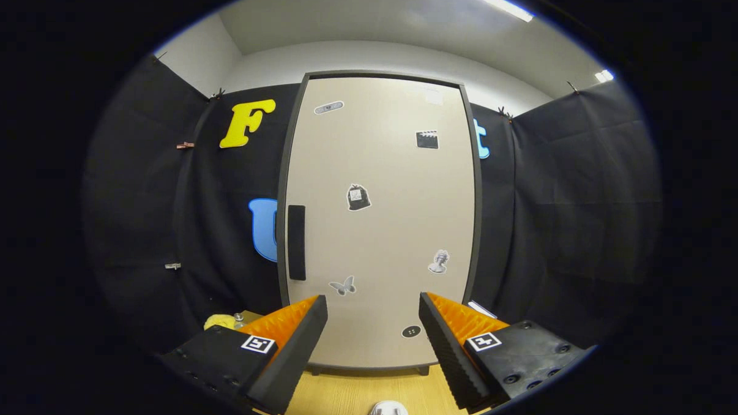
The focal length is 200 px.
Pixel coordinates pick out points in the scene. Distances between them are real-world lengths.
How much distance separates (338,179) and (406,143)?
0.135m

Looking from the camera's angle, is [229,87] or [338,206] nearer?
[338,206]

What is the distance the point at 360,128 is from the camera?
1.075 ft

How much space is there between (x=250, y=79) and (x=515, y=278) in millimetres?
1877

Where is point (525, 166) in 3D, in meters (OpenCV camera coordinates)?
(0.761, -0.237, 0.743)

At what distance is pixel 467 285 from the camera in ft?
1.042

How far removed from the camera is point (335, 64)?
82.5cm

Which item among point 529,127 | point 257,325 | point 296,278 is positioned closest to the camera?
point 257,325

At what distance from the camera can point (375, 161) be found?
1.066 ft

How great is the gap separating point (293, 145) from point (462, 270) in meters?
0.399

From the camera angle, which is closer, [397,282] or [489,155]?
[397,282]

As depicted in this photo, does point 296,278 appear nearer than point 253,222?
Yes

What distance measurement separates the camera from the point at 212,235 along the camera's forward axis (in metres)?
0.727

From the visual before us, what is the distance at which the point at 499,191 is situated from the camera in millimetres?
792

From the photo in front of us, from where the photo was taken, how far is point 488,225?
78.3 centimetres

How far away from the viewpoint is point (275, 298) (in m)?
0.738

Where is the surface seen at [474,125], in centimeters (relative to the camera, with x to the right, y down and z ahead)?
(20.6, -18.8, 32.6)

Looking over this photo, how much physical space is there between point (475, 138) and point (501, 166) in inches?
25.56

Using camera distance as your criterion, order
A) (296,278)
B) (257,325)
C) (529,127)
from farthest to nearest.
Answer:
(529,127), (296,278), (257,325)

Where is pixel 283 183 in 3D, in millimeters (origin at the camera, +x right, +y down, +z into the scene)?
(-147, -48, 318)

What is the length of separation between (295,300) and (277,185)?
0.596m

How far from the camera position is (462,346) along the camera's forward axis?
0.209ft

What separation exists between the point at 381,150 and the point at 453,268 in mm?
266
